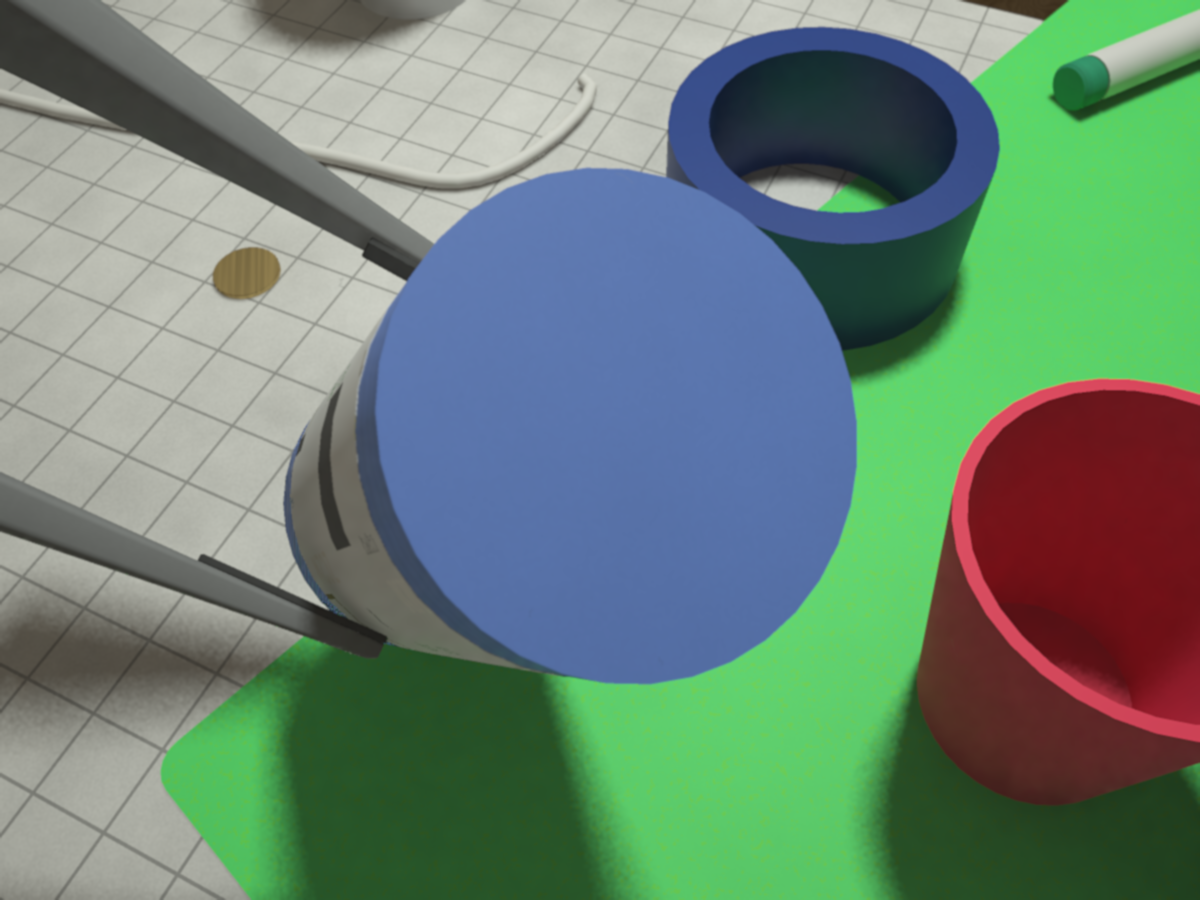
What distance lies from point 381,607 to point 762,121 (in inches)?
10.26

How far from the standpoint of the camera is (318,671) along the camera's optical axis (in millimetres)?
280

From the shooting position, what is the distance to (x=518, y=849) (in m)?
0.25

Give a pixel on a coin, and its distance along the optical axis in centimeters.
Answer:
(246, 273), 35.9 centimeters

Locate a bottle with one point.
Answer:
(583,439)

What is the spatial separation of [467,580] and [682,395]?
0.121 ft

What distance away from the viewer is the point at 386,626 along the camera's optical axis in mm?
180

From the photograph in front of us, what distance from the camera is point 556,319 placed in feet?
0.43

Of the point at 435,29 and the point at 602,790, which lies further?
the point at 435,29

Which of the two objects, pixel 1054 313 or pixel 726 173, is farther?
pixel 1054 313

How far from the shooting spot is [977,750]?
0.795 feet

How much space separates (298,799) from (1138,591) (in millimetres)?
214

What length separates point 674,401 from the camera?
0.442 feet

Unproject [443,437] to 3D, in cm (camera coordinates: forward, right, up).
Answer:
(12.3, -1.8, 0.1)

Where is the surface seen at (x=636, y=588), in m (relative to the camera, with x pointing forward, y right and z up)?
(0.129, 0.004, -0.017)

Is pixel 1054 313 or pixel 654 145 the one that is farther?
pixel 654 145

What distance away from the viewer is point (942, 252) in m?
0.31

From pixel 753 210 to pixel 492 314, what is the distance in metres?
0.19

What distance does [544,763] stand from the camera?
265mm
